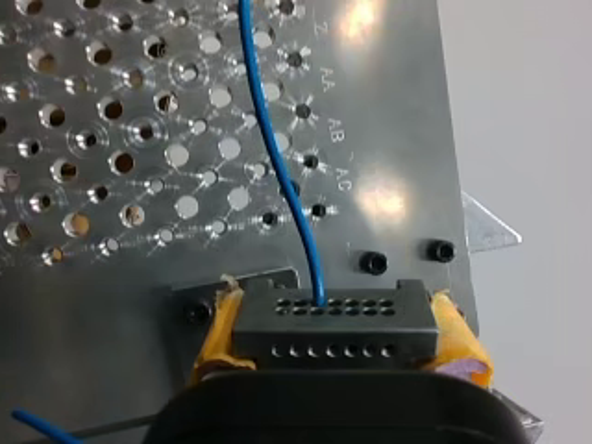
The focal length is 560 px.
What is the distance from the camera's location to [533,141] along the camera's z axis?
254 millimetres

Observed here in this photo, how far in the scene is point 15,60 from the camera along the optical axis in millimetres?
205

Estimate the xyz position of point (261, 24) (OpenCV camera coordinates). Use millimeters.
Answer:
(-13, -75, 217)

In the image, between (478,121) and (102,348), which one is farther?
(478,121)

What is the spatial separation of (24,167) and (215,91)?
0.074 m

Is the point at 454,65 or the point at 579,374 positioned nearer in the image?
the point at 454,65

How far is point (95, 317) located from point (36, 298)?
0.85 inches

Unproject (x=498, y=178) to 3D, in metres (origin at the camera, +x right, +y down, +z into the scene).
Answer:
(0.093, -0.020, 0.253)

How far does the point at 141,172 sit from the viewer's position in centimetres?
21.3

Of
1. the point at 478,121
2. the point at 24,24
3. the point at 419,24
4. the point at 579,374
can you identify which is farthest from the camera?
the point at 579,374

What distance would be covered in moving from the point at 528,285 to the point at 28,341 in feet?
0.708

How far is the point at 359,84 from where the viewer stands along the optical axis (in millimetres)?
224

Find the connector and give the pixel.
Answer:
(333, 322)

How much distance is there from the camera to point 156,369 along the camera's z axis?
0.217 metres

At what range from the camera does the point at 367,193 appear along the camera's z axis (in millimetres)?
227

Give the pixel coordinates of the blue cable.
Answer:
[276, 158]

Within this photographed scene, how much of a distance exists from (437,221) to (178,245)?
0.106m

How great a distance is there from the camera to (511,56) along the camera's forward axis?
25.0 centimetres

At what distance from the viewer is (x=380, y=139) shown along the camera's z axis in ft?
0.743
